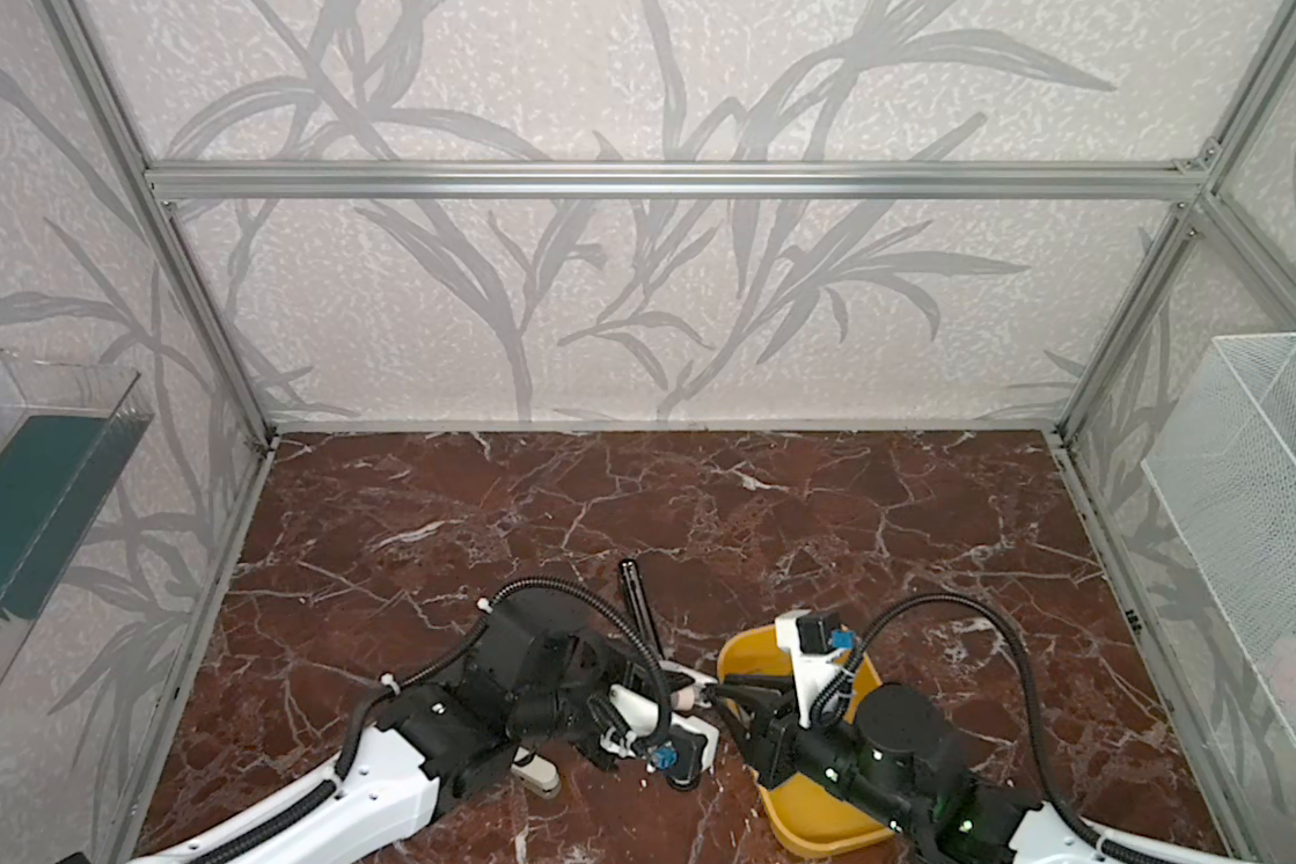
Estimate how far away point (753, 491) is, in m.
1.168
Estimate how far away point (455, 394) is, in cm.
123.7
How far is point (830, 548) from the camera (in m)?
1.107
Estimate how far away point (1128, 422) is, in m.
1.172
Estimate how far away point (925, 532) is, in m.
1.128
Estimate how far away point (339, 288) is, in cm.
109.7
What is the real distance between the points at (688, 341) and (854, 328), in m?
0.226
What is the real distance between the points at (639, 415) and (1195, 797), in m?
0.818
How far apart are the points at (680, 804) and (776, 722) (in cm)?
25.7
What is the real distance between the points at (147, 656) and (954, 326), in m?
1.110
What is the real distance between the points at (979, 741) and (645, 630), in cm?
38.9
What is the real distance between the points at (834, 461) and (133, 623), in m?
0.911
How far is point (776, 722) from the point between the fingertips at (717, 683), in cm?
10.8
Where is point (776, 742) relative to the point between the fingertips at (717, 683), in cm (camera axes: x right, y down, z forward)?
3.7, 2.6, -10.2
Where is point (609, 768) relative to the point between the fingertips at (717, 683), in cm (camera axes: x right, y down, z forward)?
-9.8, 4.7, -10.0
